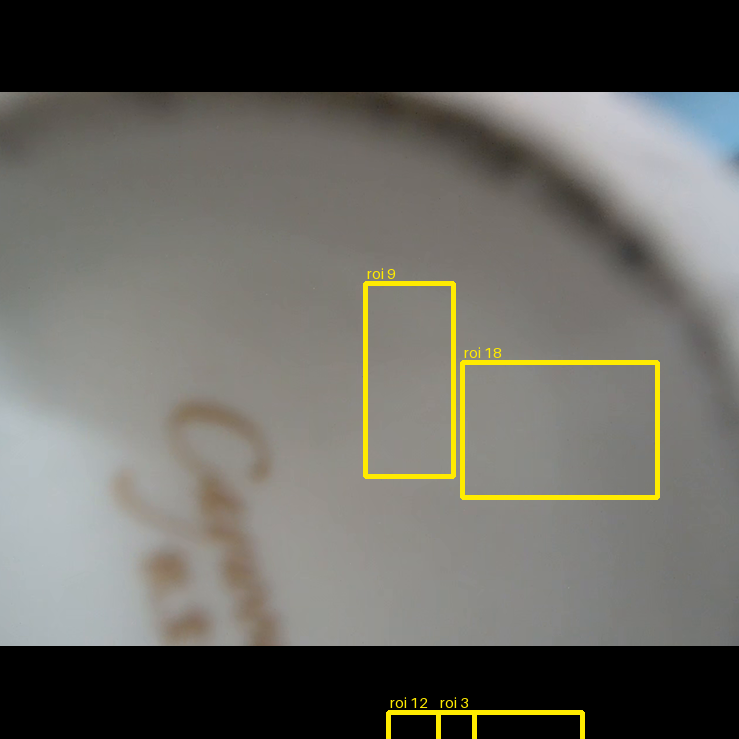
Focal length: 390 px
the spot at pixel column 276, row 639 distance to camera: 9.0cm
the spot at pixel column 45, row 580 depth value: 7.9cm
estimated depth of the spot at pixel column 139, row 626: 8.7cm
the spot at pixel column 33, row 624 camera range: 8.0cm
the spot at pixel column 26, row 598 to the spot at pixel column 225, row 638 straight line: 4.4cm
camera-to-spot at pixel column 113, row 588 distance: 8.3cm
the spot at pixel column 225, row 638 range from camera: 9.0cm
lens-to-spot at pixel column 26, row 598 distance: 7.9cm
